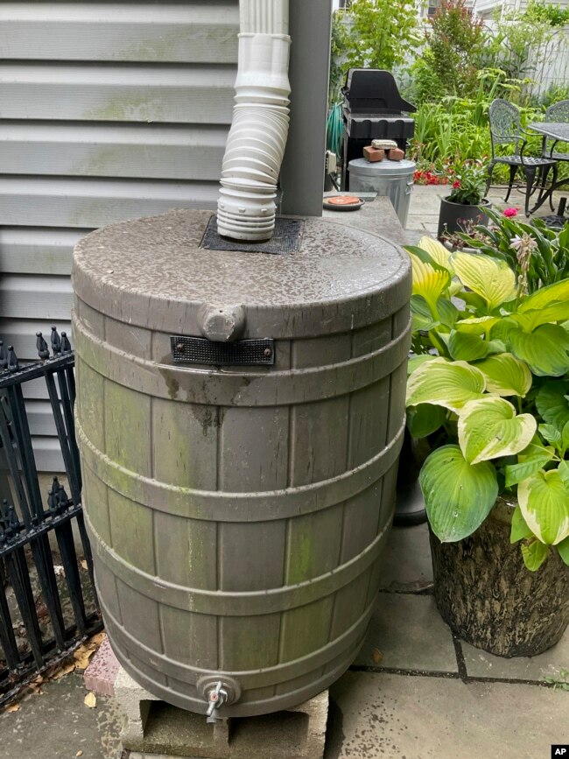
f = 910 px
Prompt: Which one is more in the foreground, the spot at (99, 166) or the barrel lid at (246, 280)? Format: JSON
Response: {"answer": "barrel lid at (246, 280)"}

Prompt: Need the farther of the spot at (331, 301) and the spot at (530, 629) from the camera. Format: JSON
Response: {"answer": "spot at (530, 629)"}

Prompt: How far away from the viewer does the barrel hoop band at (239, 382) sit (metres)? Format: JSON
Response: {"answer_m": 1.68}

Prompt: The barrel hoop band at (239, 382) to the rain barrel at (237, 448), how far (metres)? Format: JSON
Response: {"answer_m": 0.13}

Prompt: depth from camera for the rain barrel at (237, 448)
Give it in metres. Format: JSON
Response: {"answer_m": 1.71}

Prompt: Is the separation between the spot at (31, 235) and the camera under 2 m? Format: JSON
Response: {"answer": false}

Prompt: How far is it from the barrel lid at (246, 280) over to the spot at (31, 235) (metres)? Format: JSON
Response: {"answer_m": 0.99}

